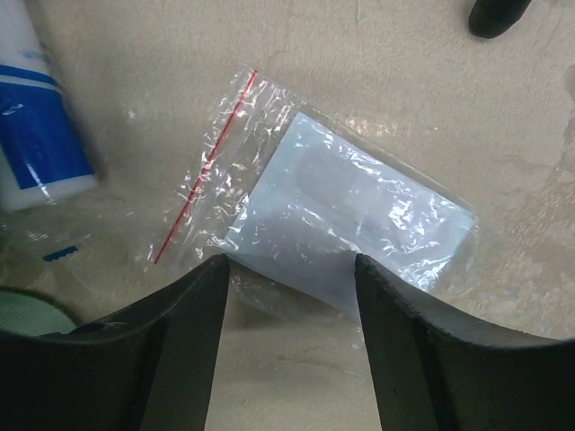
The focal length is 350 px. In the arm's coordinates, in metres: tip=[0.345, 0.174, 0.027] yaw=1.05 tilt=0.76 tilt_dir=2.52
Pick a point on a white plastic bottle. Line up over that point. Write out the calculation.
White plastic bottle: at (45, 166)
Spot straight below the gripper: (289, 258)
Offset right in the picture ≈ -0.083 m
Offset up in the picture ≈ 0.040 m
Picture right, in the arm's axes = (cos(yaw), sin(yaw)) = (cos(1.05), sin(1.05)) = (0.498, 0.867)
Picture up, in the arm's axes = (-sin(yaw), cos(yaw)) = (-0.867, 0.498)
Move = offset right × picture right + offset up × picture up = -0.083 × (0.498, 0.867) + 0.040 × (-0.867, 0.498) = (-0.076, -0.052) m
Goal = tip + move = (0.345, 0.174) + (-0.076, -0.052) = (0.269, 0.122) m
Length of the move = √((-0.076)² + (-0.052)²) = 0.092 m
Lined up already (within 0.02 m)? 0.092 ≥ 0.02, so no
